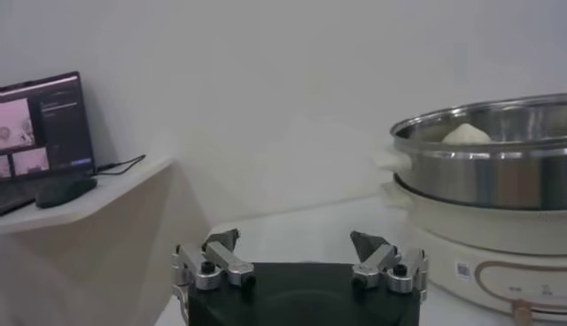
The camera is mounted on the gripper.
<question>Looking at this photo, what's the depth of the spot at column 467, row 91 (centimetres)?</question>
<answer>67.8 cm.</answer>
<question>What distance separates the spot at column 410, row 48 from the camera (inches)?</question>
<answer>26.2 in.</answer>
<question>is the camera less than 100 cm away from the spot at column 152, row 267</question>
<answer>Yes.</answer>
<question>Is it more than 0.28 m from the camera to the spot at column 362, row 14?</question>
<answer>Yes.</answer>
